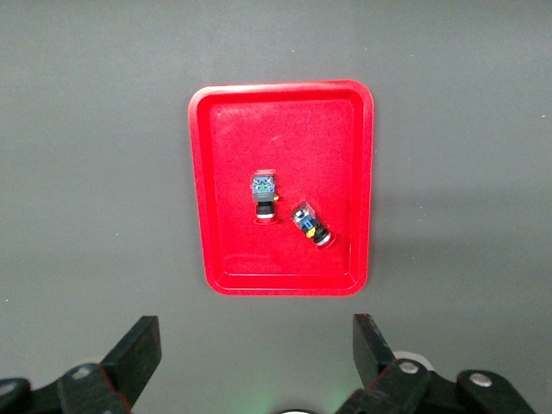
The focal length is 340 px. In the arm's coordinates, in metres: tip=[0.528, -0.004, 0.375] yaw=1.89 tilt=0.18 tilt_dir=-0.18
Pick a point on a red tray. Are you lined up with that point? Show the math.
Red tray: at (305, 129)
Where the gripper would land: (293, 190)
Offset right in the picture ≈ 0.020 m
Offset up in the picture ≈ 0.095 m
Picture right, in the arm's axes = (cos(yaw), sin(yaw)) = (cos(1.89), sin(1.89)) = (-0.314, 0.949)
Picture up, in the arm's axes = (-sin(yaw), cos(yaw)) = (-0.949, -0.314)
Move = offset right * picture right + offset up * picture up = 0.020 * (-0.314, 0.949) + 0.095 * (-0.949, -0.314) = (-0.096, -0.011) m
Target = tip + move = (0.528, -0.004) + (-0.096, -0.011) = (0.432, -0.015) m
Distance to move = sqrt((-0.096)^2 + (-0.011)^2) = 0.097 m
Lined up (within 0.02 m)? 0.097 >= 0.02, so no
